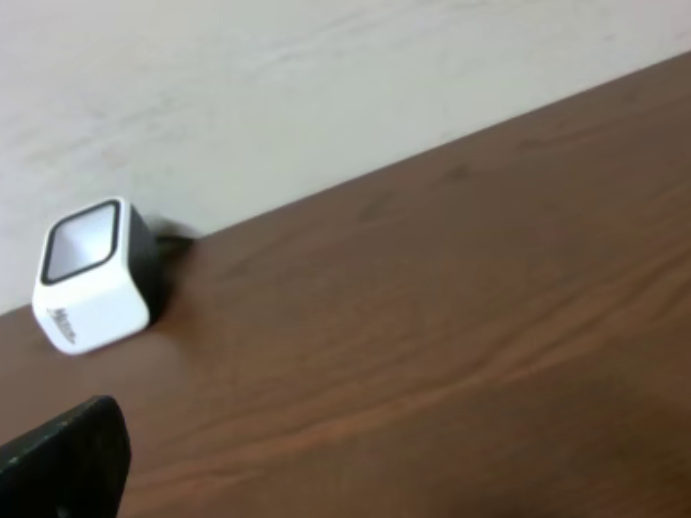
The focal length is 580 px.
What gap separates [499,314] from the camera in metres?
0.36

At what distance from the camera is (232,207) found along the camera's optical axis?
0.64 meters

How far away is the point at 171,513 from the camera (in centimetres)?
33.8

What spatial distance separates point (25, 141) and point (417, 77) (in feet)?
1.26

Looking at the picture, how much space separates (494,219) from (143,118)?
13.95 inches

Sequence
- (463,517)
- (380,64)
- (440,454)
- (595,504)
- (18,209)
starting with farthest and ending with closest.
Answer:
(18,209)
(380,64)
(440,454)
(463,517)
(595,504)

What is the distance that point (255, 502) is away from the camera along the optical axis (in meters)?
0.32

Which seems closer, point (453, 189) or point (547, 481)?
point (547, 481)

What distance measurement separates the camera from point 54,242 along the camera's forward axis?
0.54 m

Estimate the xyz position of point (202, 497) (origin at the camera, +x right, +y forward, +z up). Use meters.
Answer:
(-0.079, 0.339, -0.133)

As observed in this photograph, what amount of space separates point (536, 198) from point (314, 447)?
0.26 meters

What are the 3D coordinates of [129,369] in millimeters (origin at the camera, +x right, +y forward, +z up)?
(-170, 484, -87)

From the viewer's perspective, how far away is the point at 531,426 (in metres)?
0.29

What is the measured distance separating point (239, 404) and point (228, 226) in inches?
11.51

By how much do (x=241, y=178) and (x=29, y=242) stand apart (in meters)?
0.23

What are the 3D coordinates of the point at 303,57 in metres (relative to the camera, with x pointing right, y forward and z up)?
(-0.039, 0.560, 0.196)

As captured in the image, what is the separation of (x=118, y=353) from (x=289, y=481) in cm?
24.9

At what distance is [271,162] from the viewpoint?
0.61 m

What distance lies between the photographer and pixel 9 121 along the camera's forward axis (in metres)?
0.57

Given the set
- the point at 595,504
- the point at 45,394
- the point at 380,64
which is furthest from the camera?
the point at 380,64

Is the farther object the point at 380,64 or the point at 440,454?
the point at 380,64

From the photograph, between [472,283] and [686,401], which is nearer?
[686,401]

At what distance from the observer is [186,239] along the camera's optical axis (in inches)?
25.64
